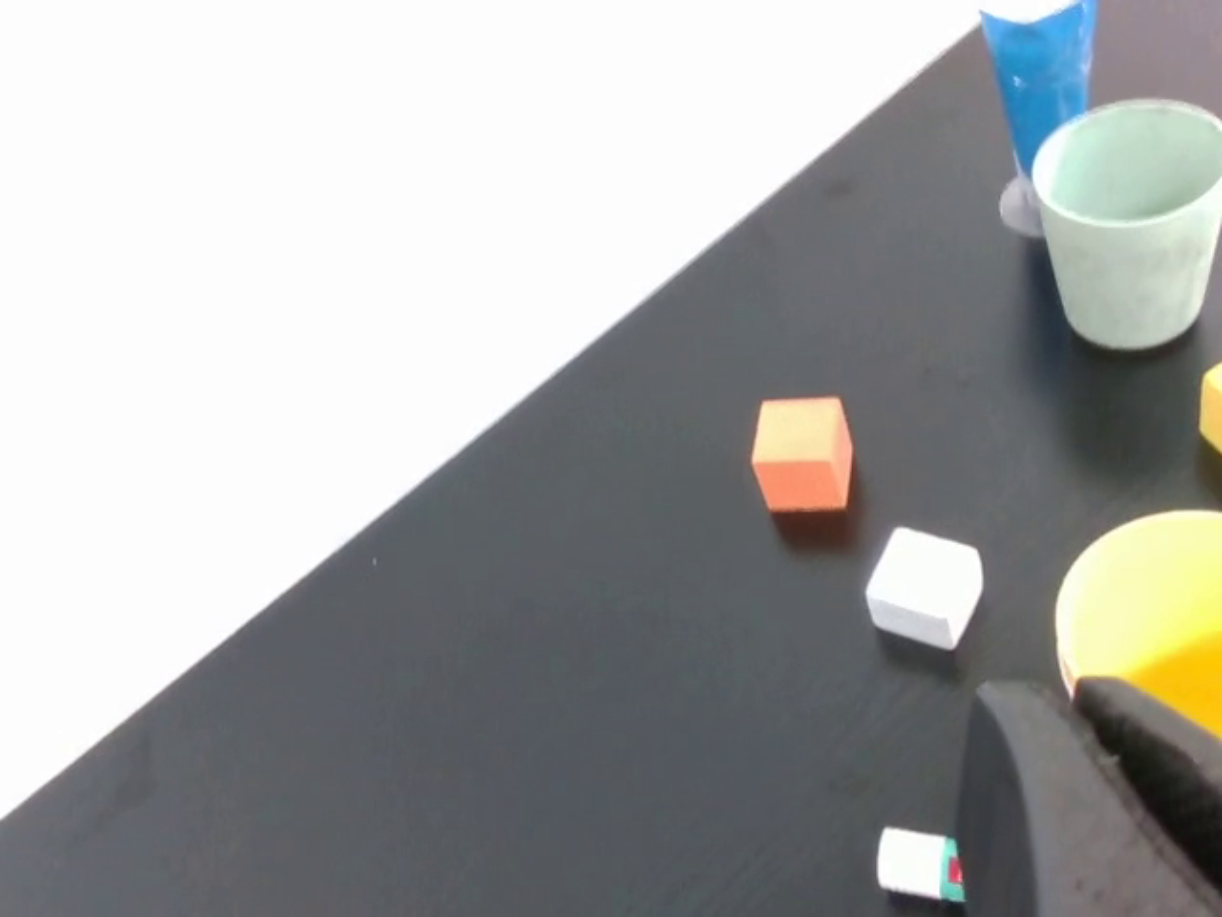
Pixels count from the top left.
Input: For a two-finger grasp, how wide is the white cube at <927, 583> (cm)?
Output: 4 centimetres
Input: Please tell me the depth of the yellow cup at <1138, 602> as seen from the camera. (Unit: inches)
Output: 14 inches
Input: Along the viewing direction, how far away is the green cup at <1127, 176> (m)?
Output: 0.53 metres
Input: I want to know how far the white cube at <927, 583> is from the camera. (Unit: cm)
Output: 46 centimetres
